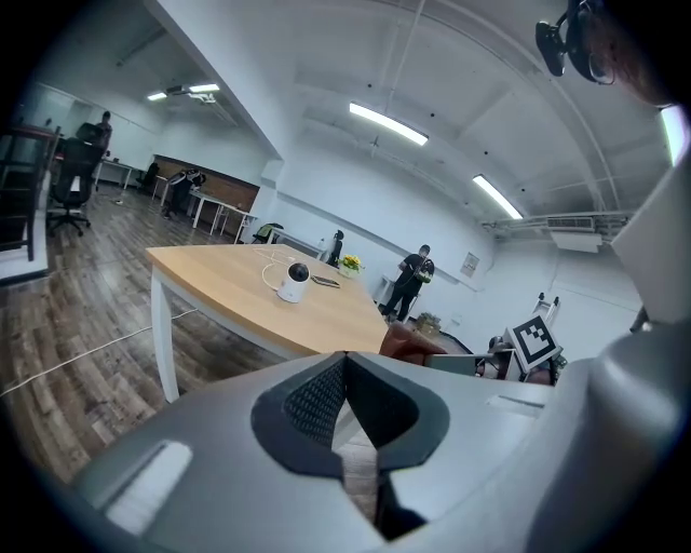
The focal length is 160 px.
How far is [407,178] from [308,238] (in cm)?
256.2

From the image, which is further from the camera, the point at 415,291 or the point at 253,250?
the point at 415,291

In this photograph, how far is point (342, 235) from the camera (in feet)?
9.908

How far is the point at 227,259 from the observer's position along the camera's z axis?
0.512 m

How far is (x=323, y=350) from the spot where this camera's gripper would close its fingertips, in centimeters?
24.6

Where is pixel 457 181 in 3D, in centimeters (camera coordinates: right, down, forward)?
(241.6, -195.4, 280.4)

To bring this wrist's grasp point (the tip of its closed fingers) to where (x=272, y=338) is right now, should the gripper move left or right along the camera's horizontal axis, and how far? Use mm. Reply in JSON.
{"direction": "left", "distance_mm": 155}

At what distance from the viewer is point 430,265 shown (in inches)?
103.98

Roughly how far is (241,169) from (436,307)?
5.780 meters

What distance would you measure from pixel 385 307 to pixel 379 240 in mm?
1435

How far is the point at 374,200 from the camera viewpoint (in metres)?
3.261

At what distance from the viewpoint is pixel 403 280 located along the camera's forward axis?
2883mm

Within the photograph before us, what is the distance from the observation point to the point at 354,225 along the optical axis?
11.066 feet

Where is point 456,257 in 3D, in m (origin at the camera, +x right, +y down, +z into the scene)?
(2.686, -0.379, 3.454)

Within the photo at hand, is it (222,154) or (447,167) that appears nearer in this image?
(447,167)

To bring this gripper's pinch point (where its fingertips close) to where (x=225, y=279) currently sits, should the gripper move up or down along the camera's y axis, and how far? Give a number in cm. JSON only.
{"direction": "up", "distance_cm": 3.7}

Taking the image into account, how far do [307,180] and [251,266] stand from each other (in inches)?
130.39

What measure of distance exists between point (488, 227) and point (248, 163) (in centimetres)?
600.9

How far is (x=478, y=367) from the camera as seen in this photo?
0.522 feet

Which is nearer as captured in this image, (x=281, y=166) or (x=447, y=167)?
(x=447, y=167)

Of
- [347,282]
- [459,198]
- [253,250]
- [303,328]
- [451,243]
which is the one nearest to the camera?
[303,328]

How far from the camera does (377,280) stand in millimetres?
3572

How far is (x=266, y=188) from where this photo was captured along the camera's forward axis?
10.417ft

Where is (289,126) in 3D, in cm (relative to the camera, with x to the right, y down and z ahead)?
(-104.9, -285.3, 245.2)

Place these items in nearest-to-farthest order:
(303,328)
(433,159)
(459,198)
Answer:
(303,328)
(433,159)
(459,198)

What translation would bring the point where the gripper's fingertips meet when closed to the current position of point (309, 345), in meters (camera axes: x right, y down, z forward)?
(-0.080, 0.097, 0.212)

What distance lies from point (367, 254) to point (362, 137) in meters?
2.472
